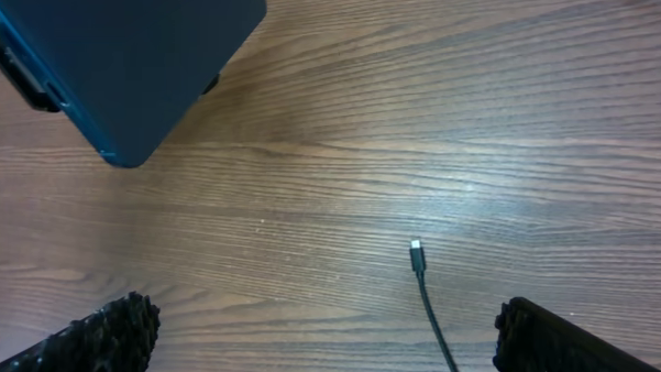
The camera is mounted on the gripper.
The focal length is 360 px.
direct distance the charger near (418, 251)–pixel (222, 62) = 22.5cm
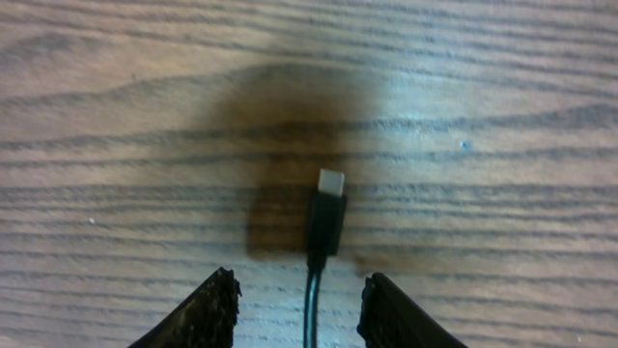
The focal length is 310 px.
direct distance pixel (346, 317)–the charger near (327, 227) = 3.5cm
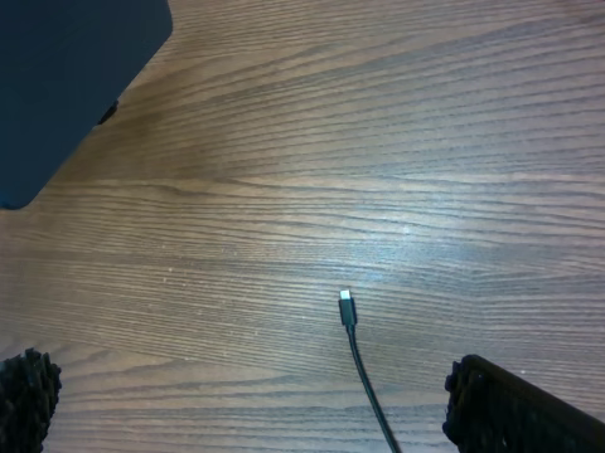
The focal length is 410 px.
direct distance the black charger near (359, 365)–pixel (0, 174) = 27.4cm
